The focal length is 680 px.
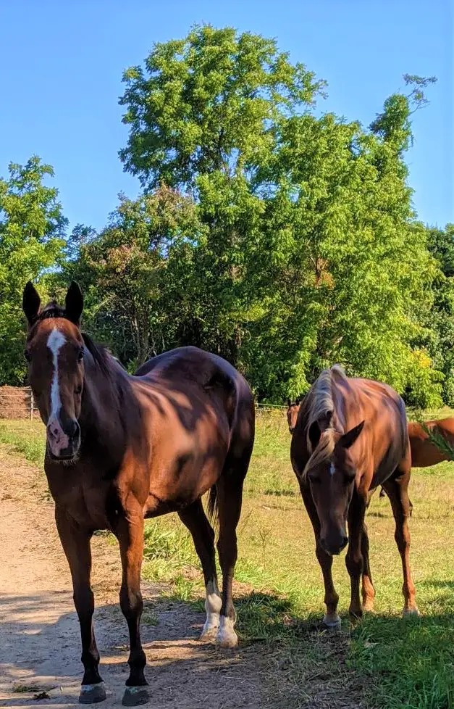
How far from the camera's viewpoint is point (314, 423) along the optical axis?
4.87 metres

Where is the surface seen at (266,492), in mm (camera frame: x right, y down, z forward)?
(735, 2545, 12469)

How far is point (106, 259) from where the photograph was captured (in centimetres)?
2717

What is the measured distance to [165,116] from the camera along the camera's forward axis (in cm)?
3161

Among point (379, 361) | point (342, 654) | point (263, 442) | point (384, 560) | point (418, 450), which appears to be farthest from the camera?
point (379, 361)

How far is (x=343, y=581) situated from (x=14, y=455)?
27.5 ft

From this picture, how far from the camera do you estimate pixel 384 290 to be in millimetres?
23703

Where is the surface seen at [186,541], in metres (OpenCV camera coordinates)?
(-0.43, 1.99, 7.21)

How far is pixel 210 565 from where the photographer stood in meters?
5.09

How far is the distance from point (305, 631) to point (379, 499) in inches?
317

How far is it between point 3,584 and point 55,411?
3764 mm

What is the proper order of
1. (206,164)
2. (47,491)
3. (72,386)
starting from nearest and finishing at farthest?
(72,386) → (47,491) → (206,164)

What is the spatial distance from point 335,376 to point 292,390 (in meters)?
17.4

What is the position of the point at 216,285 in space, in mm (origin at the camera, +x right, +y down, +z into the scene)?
(-435, -2773, 27094)

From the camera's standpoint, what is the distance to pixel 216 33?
107 ft

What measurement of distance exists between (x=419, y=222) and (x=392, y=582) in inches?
1199

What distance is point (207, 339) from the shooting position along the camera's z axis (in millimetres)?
29062

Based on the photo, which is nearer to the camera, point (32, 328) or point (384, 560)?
point (32, 328)

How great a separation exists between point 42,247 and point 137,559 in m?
31.0

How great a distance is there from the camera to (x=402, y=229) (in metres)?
27.4

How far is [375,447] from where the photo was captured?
583cm

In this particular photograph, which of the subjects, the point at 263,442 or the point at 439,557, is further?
the point at 263,442
